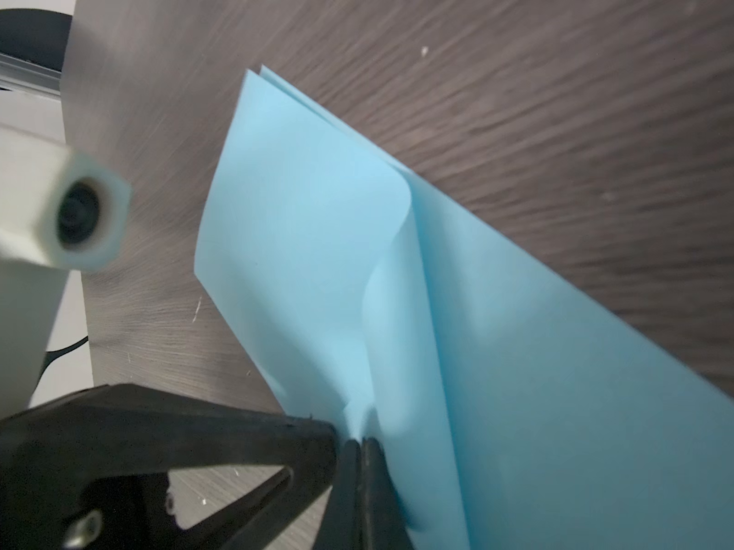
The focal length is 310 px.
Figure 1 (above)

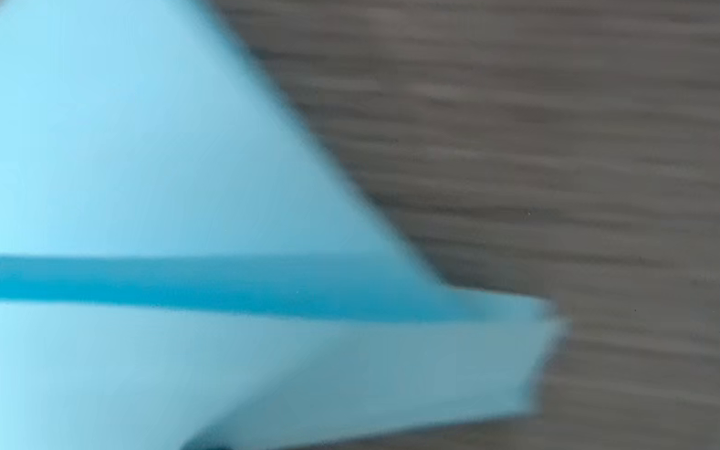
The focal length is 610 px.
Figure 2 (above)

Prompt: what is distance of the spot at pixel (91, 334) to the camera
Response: 9cm

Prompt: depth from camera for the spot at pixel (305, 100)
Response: 8cm

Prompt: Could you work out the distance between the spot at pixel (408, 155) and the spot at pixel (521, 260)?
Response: 2cm

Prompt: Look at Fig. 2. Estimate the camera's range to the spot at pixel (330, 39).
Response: 8cm

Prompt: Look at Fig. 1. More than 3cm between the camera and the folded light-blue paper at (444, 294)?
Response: Yes

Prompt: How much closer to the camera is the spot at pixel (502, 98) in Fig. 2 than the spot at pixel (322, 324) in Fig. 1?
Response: 2cm

